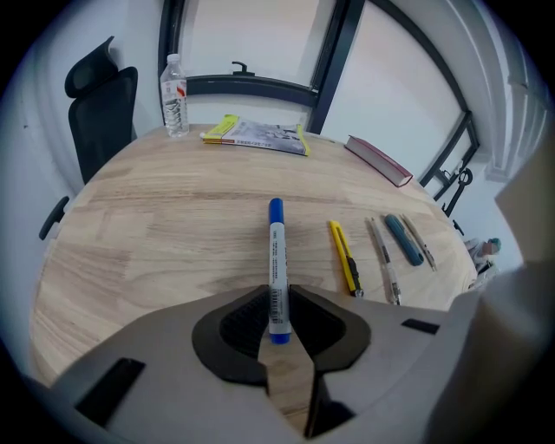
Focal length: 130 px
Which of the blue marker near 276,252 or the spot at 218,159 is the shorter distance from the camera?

Closer: the blue marker near 276,252

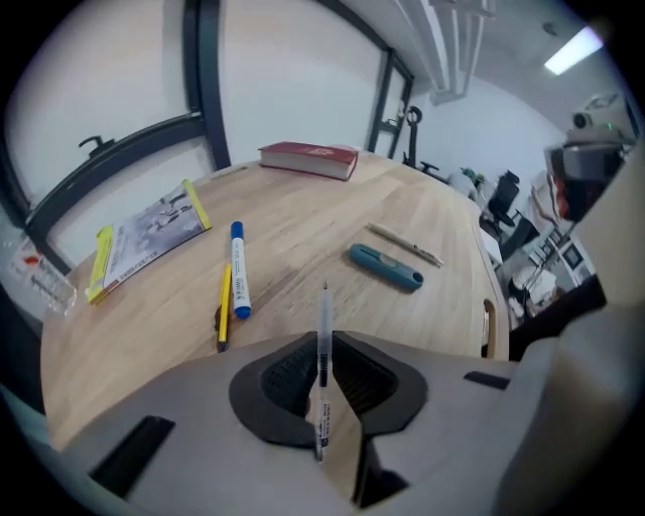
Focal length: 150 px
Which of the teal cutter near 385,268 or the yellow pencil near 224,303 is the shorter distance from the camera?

Closer: the yellow pencil

